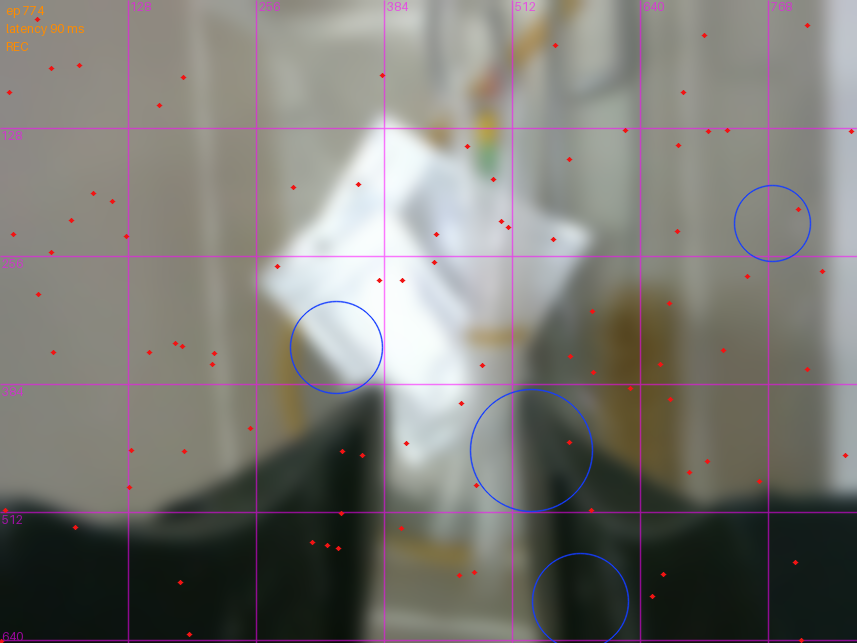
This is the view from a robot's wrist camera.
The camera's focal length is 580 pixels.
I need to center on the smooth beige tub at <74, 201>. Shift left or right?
Left.
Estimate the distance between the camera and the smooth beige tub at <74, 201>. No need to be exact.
7 inches.
